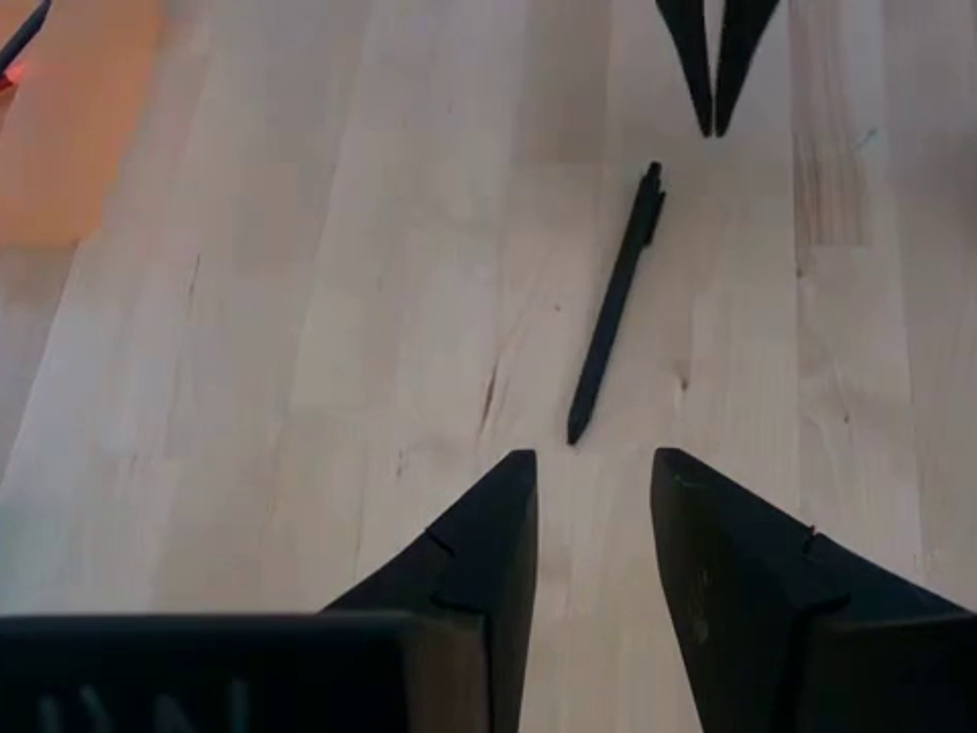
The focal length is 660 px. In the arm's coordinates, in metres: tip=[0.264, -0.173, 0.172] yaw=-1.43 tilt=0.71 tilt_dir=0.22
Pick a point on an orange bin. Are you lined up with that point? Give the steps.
Orange bin: pixel (11, 186)
Where the gripper would land if it went straight down: (585, 570)
Offset right in the picture ≈ -0.268 m
Offset up in the picture ≈ 0.172 m
Picture right, in the arm's axes = (cos(yaw), sin(yaw)) = (cos(-1.43), sin(-1.43)) = (0.140, -0.990)
Picture up, in the arm's axes = (-sin(yaw), cos(yaw)) = (0.990, 0.140)
Move = offset right · picture right + offset up · picture up = -0.268 · (0.140, -0.990) + 0.172 · (0.990, 0.140) = (0.133, 0.289) m
New position = tip + move = (0.264, -0.173) + (0.133, 0.289) = (0.397, 0.116) m
Distance to move = √(0.133² + 0.289²) = 0.318 m
Lined up (within 0.02 m)? 0.318 ≥ 0.02, so no
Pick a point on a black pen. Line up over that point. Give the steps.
Black pen: pixel (644, 214)
Where the gripper would land if it went straight down: (585, 570)
Offset right in the picture ≈ 0.032 m
Offset up in the picture ≈ 0.165 m
Picture right, in the arm's axes = (cos(yaw), sin(yaw)) = (cos(-1.43), sin(-1.43)) = (0.140, -0.990)
Picture up, in the arm's axes = (-sin(yaw), cos(yaw)) = (0.990, 0.140)
Move = offset right · picture right + offset up · picture up = 0.032 · (0.140, -0.990) + 0.165 · (0.990, 0.140) = (0.168, -0.009) m
New position = tip + move = (0.264, -0.173) + (0.168, -0.009) = (0.432, -0.182) m
Distance to move = √(0.168² + (-0.009)²) = 0.168 m
Lined up already (within 0.02 m)? 0.168 ≥ 0.02, so no
